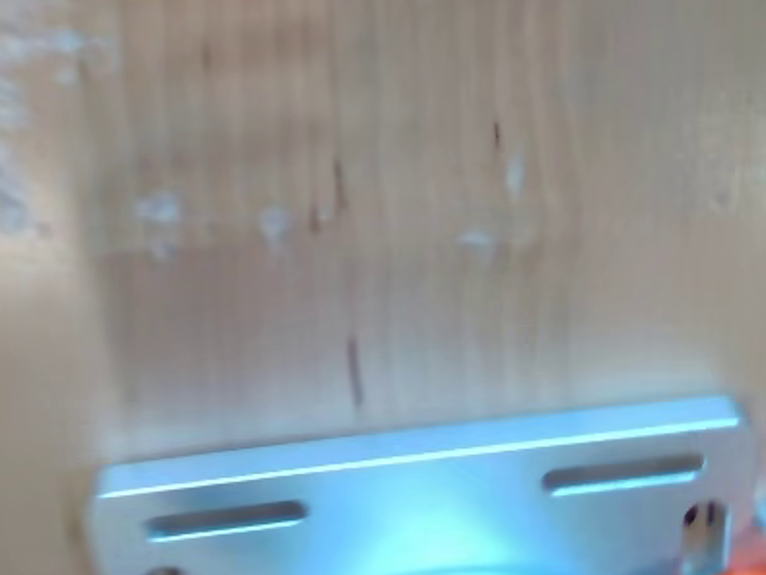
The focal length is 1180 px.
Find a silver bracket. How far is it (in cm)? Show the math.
Position in the image: (417, 502)
Edge pixels: (94, 557), (747, 485)
Span in the image = sqrt((747 - 94)**2 + (557 - 485)**2) = 657 px
Physical span ~ 12.6 cm
Distance = focal length * physical span / span in the image = 1180 * 12.6 / 657 = 22.6 cm
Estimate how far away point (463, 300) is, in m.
0.212
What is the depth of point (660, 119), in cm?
19.8
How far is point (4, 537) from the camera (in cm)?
23.0
